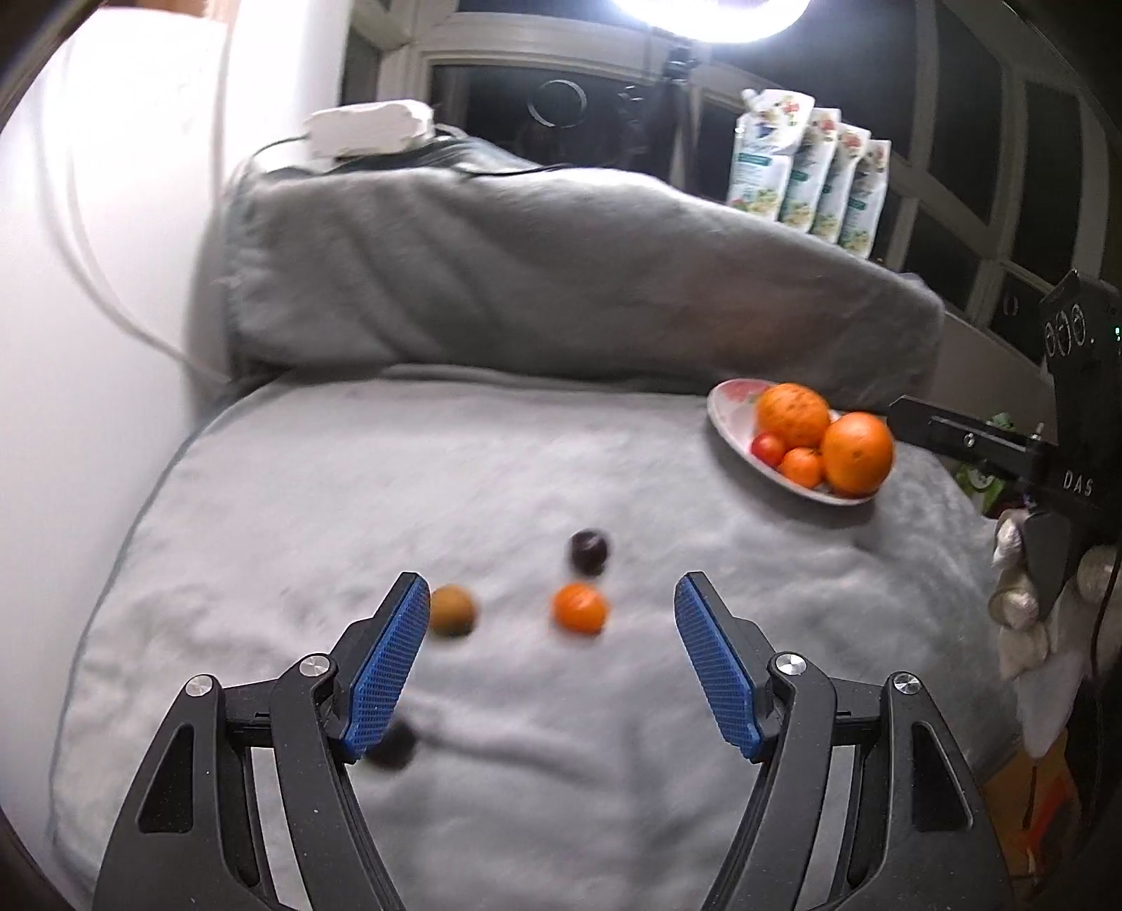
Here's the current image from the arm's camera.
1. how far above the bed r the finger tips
around 3.3 inches
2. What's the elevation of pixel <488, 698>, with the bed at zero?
around 0.0 inches
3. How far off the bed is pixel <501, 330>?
around 2.1 inches
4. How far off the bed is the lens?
around 7.5 inches
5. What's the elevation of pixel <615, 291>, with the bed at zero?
around 4.0 inches
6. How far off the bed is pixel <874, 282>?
around 6.9 inches
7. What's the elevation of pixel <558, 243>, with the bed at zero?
around 5.4 inches
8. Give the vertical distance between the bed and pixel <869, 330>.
around 4.6 inches
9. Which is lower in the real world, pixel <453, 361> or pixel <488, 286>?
pixel <453, 361>
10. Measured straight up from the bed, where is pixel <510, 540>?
around 0.0 inches
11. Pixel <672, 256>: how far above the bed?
around 5.5 inches
